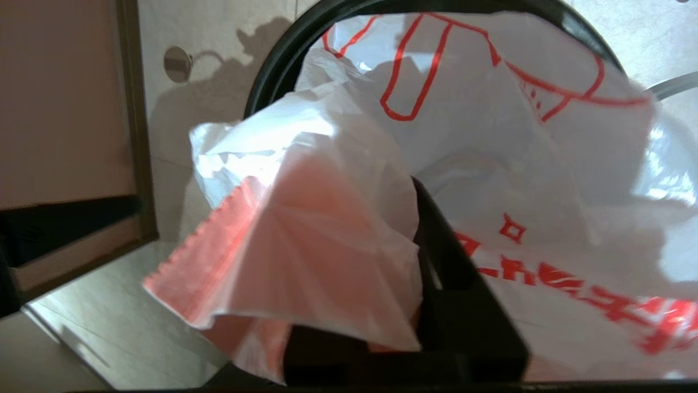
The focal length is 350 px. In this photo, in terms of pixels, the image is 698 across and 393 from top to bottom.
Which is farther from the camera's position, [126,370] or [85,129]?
[126,370]

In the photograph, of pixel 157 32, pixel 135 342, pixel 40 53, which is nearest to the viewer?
pixel 40 53

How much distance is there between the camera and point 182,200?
2.160ft

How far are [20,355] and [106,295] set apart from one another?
1.626 feet

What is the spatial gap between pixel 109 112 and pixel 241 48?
0.263 metres

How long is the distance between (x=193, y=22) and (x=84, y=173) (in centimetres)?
31.6

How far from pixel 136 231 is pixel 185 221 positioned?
0.423 feet

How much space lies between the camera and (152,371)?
0.853m

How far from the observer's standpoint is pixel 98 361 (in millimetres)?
953

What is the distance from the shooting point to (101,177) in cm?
62.5

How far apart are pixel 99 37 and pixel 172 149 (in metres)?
0.204

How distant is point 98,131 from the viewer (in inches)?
23.70

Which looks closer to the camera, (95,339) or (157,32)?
(157,32)

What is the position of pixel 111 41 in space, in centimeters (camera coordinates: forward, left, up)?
(59.1, 39.5, 25.8)

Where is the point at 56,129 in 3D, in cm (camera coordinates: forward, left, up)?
(54.2, 44.7, 10.2)

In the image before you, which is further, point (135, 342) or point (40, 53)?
point (135, 342)

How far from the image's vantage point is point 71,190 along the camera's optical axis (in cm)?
58.5

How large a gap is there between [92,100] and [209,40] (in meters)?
0.216

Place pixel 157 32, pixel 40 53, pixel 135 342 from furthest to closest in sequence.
pixel 135 342 > pixel 157 32 > pixel 40 53

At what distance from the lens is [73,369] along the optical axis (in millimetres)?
1086

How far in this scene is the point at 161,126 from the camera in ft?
2.183

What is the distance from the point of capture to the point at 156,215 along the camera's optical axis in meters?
0.709

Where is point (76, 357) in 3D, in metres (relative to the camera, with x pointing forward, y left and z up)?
(1.100, 0.845, -0.504)
